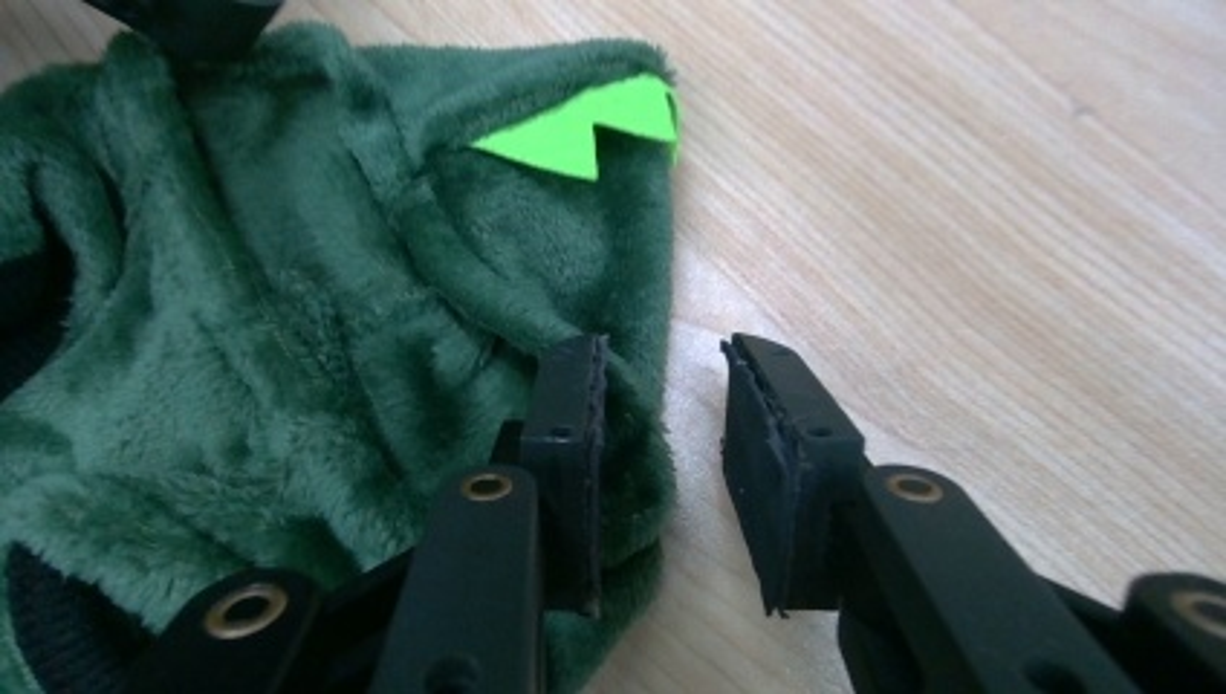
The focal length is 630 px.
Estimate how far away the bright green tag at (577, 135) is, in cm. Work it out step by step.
Actual size ≈ 1.4 cm
Edge pixels: (568, 103), (590, 181)
Size in the image = √((590 − 568)² + (181 − 103)²) = 81 px
Depth = focal length × actual size / size in the image = 630 × 1.4 / 81 = 10.9 cm
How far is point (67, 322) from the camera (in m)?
0.10
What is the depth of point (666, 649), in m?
0.11
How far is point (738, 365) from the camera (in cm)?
9.2
